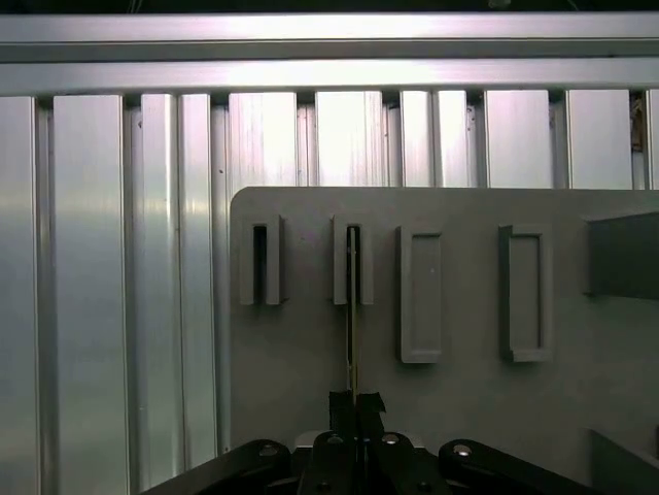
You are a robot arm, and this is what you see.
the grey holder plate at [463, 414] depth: 18.0 cm
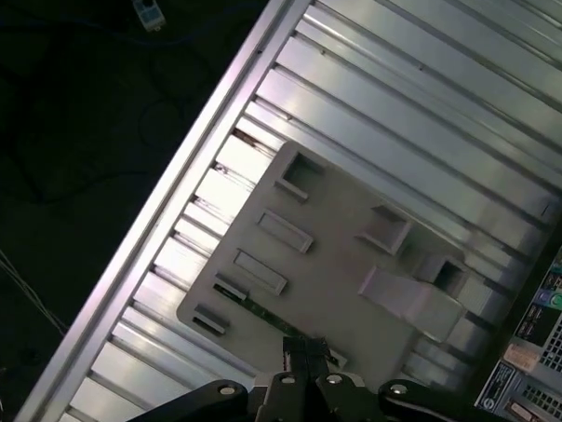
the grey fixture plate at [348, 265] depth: 36.3 cm
